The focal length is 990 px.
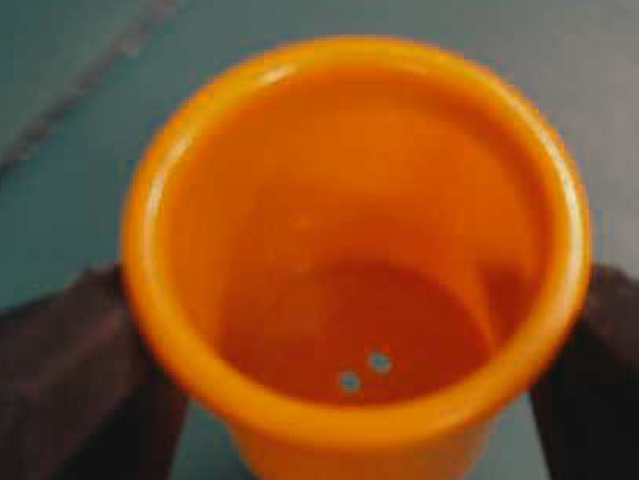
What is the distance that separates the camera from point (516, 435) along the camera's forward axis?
0.190 metres

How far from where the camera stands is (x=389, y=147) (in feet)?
0.454

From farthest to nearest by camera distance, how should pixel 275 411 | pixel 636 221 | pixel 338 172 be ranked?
pixel 636 221, pixel 338 172, pixel 275 411

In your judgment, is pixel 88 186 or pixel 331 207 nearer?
pixel 331 207

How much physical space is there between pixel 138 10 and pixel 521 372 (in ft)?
0.572

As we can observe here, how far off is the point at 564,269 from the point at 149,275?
4.7cm

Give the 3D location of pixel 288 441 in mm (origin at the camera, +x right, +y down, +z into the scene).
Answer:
(-3, 21, 103)

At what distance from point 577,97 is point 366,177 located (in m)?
0.112

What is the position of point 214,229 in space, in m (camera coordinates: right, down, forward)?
(-0.014, -0.001, 0.136)

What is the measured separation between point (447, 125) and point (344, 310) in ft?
0.141

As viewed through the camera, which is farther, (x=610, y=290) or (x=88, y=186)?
(x=88, y=186)

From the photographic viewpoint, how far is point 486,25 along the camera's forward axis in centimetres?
25.4

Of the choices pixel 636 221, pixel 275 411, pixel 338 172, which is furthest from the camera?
pixel 636 221

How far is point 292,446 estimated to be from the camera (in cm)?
10.3

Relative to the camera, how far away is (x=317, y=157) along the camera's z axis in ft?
0.459

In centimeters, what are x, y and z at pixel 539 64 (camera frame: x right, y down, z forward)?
(5.5, -4.3, 24.5)

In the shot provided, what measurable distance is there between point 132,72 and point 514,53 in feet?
0.314

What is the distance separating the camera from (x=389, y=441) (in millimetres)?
101

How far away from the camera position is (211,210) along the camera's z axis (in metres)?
0.133

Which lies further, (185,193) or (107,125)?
(107,125)

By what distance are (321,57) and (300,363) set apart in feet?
0.184

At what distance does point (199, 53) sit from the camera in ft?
0.825

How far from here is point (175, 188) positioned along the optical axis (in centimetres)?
12.1
